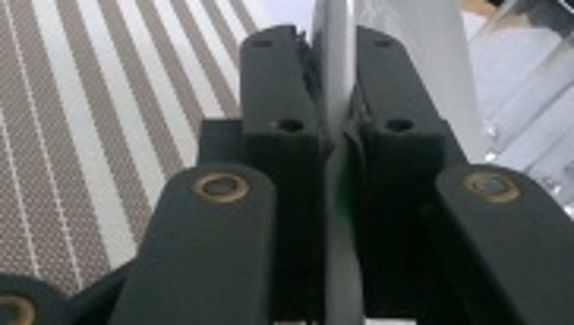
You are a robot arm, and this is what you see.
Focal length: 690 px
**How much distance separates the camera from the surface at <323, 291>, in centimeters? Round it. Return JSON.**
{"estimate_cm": 9}

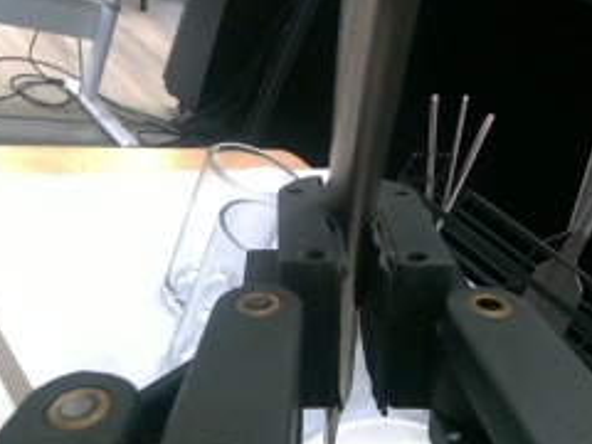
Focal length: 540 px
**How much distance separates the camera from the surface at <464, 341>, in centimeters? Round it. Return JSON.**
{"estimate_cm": 7}

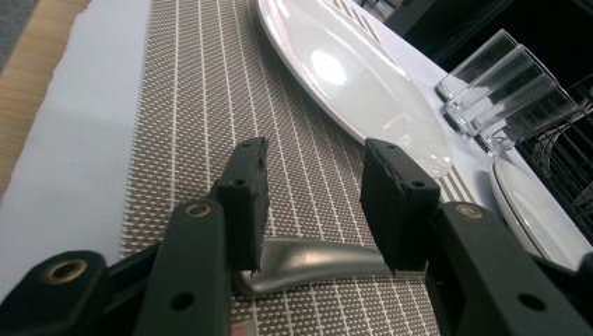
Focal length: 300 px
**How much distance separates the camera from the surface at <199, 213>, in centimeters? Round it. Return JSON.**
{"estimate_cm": 7}

